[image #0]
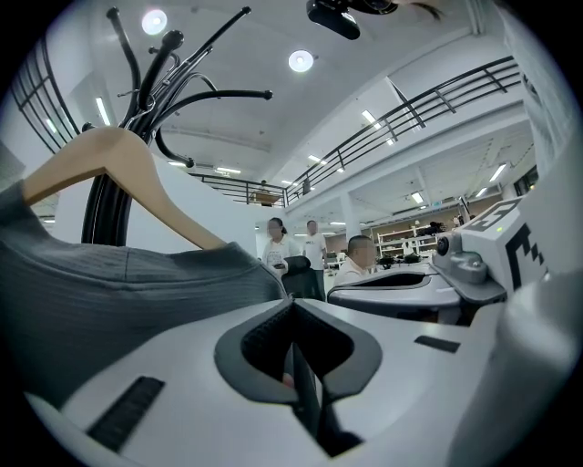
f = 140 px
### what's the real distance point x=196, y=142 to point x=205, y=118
about 1.13 m

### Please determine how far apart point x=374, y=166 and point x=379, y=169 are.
about 0.17 m

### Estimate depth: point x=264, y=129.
about 4.54 m

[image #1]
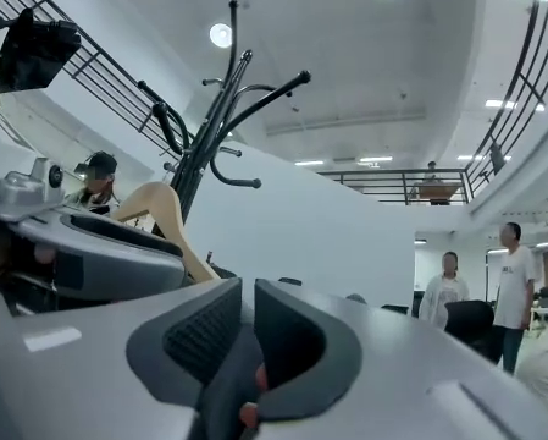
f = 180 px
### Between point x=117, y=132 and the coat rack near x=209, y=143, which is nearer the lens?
the coat rack near x=209, y=143

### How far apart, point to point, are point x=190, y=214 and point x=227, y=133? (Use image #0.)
about 4.47 m

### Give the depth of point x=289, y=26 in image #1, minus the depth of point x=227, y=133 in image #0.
-1.62 m

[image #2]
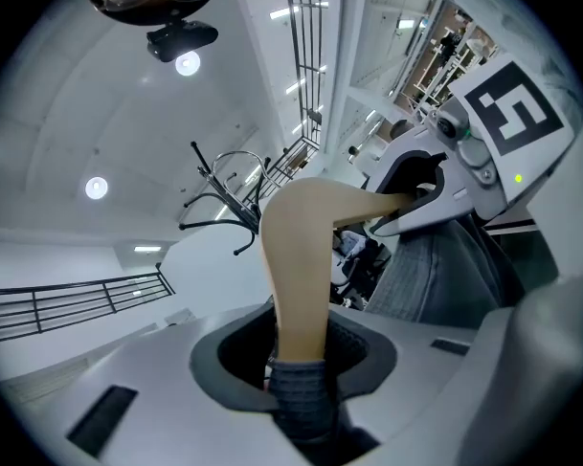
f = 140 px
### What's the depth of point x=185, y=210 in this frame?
about 5.49 m

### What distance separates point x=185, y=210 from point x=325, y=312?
about 7.24 m

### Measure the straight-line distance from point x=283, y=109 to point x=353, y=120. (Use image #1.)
about 2.30 m

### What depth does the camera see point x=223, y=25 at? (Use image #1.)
about 2.60 m

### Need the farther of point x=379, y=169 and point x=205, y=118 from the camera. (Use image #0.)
point x=205, y=118

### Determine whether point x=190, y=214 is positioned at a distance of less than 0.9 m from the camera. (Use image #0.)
no

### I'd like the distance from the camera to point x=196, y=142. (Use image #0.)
about 4.31 m

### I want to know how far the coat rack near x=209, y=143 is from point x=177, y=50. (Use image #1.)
about 5.35 m

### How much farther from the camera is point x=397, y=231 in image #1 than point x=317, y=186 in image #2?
2.28 m

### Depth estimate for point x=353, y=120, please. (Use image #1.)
about 5.18 m

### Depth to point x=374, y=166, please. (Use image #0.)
about 2.87 m

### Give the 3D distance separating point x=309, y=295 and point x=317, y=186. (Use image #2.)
about 0.08 m

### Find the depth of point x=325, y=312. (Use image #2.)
about 0.09 m

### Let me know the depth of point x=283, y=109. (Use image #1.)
about 5.28 m

